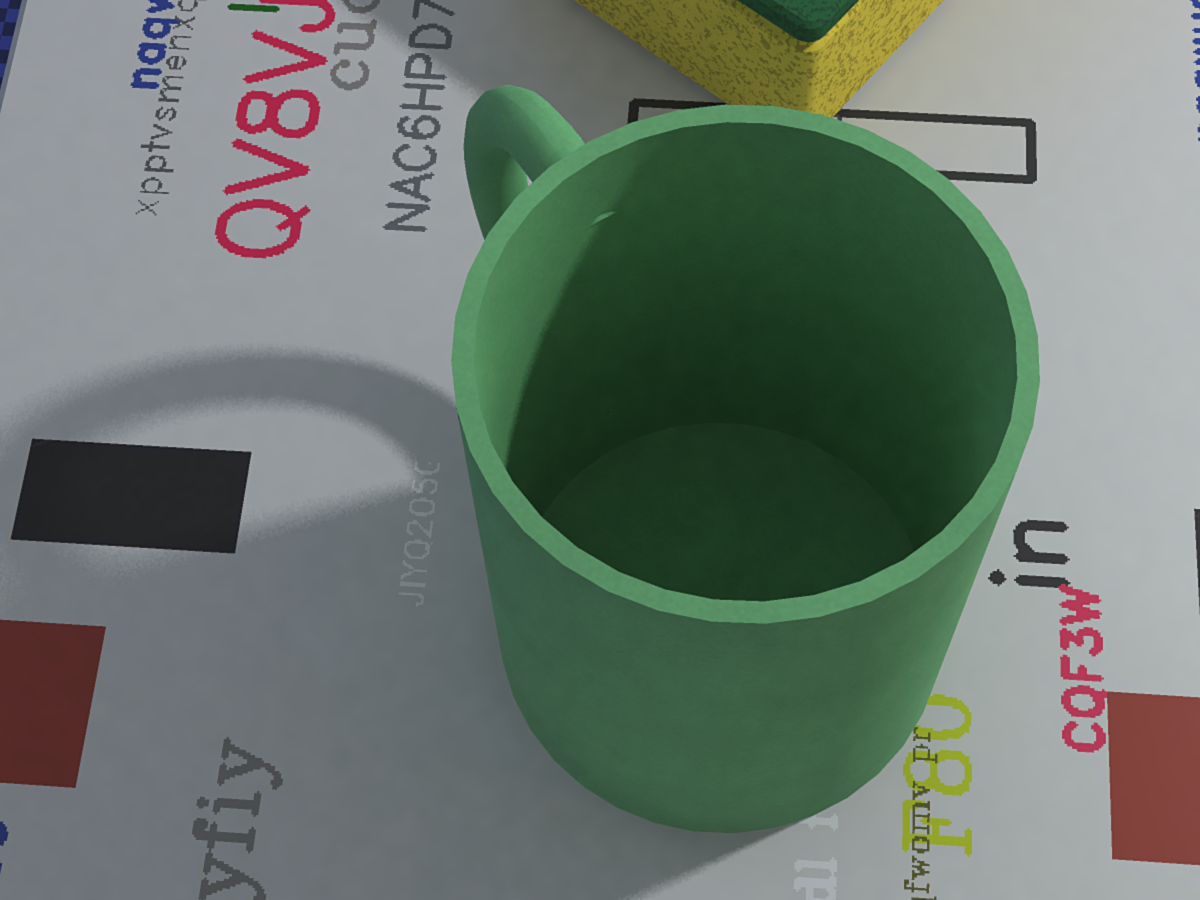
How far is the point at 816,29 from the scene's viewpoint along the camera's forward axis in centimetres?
37.6

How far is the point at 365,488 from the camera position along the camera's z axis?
381 millimetres

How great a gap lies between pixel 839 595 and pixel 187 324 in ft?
0.586

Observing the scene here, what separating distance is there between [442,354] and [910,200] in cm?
12.5

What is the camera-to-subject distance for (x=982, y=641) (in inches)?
14.41

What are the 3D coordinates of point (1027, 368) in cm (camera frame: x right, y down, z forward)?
(5.7, -1.1, 27.6)

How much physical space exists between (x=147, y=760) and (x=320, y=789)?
3.1 centimetres

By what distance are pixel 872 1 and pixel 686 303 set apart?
86mm

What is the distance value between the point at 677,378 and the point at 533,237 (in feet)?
0.246

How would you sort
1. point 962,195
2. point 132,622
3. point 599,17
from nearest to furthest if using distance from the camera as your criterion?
point 962,195 < point 132,622 < point 599,17

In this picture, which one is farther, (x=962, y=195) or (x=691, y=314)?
(x=691, y=314)

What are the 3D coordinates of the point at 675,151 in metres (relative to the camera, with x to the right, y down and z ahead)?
(0.011, -0.043, 0.299)

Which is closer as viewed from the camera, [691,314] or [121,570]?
[691,314]

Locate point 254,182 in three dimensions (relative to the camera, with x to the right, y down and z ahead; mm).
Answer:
(-69, -53, 411)

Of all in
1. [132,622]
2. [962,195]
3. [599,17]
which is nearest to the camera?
[962,195]

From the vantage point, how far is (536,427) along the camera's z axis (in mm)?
343

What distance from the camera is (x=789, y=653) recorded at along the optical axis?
0.894 ft

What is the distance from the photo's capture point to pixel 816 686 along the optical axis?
0.943 feet

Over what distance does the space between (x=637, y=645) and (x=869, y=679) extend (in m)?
0.038

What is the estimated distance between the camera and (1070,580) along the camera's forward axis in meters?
0.371

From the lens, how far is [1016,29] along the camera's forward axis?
0.423 metres

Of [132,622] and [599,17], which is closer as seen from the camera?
[132,622]

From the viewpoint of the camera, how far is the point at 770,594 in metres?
0.366
